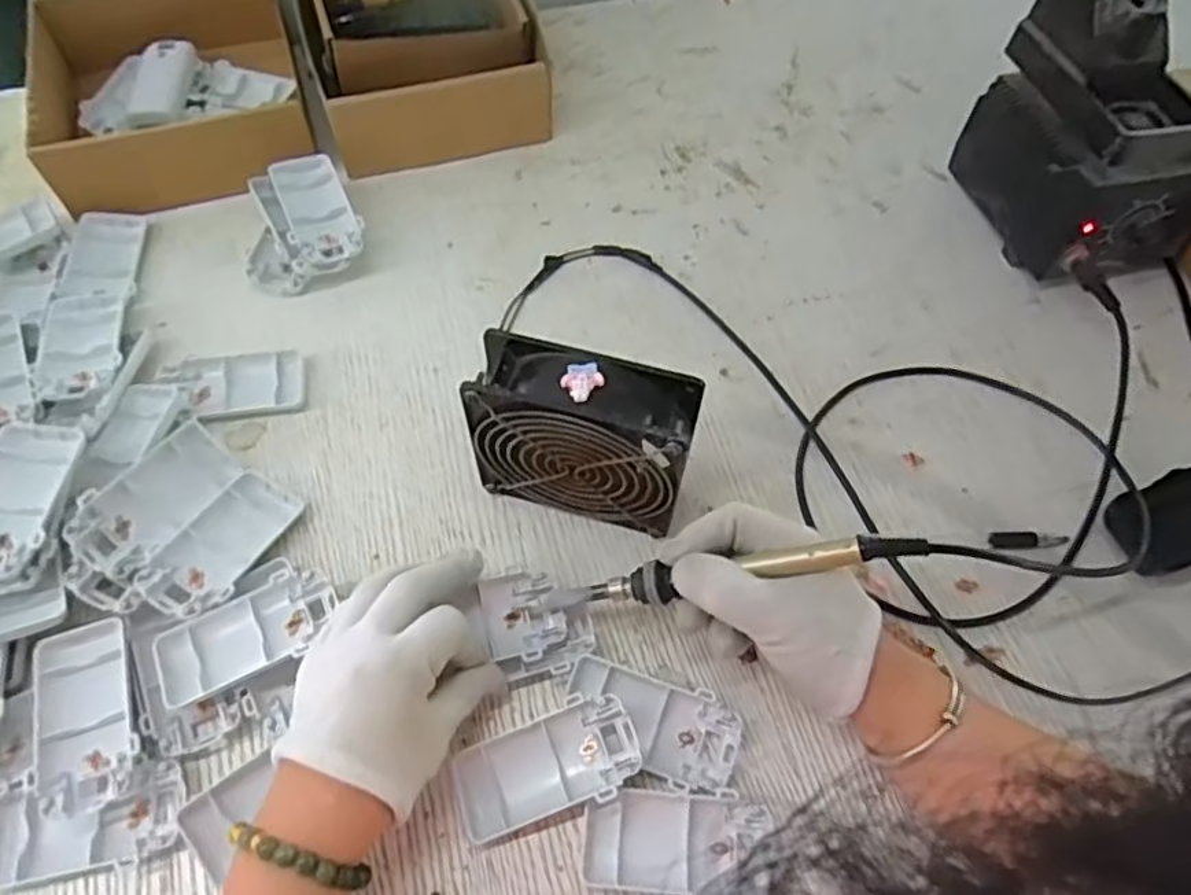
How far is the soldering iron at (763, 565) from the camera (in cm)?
40.2
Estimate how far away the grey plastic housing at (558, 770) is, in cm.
40.2
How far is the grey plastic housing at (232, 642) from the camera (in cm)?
42.8
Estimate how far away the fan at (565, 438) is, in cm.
44.3
